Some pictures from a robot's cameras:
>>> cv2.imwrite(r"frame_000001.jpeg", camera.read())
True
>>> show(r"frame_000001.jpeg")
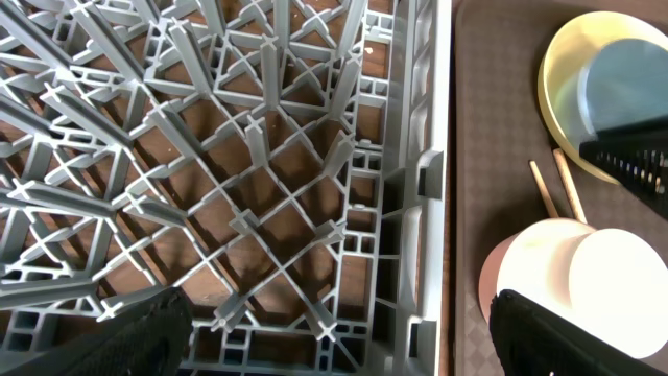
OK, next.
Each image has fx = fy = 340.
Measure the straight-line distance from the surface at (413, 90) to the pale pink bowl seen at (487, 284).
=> 0.162 m
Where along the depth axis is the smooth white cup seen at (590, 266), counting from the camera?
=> 0.209 m
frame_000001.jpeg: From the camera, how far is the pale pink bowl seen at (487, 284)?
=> 0.267 m
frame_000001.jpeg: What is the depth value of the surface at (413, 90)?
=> 0.247 m
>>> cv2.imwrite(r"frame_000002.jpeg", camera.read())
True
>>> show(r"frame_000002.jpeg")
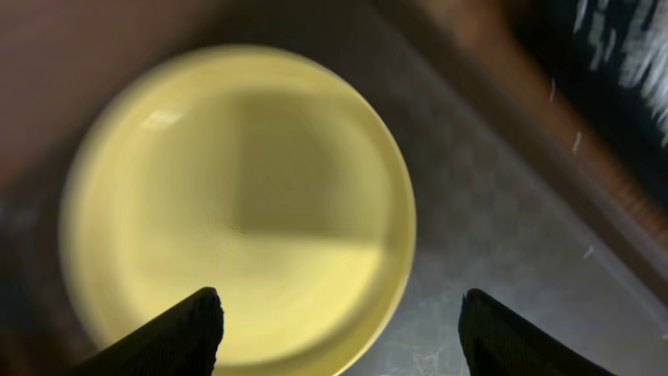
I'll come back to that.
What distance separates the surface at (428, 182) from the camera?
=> 0.194 m
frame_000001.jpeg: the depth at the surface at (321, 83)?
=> 0.292 m
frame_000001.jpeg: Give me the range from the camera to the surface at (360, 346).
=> 0.255 m
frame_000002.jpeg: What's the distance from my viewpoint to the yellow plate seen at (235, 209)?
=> 0.203 m
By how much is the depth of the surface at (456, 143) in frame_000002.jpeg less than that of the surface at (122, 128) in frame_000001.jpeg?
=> 0.061 m
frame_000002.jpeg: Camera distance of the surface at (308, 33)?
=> 0.212 m
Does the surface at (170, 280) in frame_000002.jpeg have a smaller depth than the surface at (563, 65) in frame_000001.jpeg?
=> yep
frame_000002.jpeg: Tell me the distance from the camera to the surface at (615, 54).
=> 0.191 m
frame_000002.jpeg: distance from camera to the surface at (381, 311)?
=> 0.185 m
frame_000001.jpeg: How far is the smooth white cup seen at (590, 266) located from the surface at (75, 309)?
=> 0.339 m
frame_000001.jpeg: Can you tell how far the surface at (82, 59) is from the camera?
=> 0.261 m
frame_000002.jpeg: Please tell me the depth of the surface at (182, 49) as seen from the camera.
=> 0.220 m
